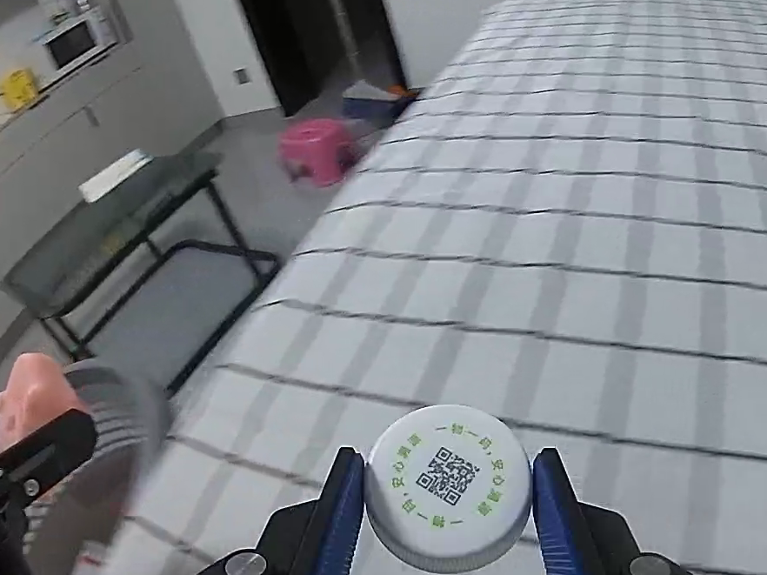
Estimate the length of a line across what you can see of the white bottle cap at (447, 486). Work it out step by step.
Physical size ≈ 3.8 cm
Endpoints: (447, 405), (447, 572)
Size in pixels = 572 − 405 = 167 px
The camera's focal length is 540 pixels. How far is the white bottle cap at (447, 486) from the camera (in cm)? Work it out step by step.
Depth = focal length × physical size / size in pixels = 540 × 3.8 / 167 = 12.3 cm
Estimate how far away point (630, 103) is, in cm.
37.8
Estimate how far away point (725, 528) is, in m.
0.16
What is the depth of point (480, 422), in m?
0.12
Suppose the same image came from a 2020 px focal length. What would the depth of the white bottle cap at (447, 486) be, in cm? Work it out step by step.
Depth = focal length × physical size / size in pixels = 2020 × 3.8 / 167 = 46.0 cm
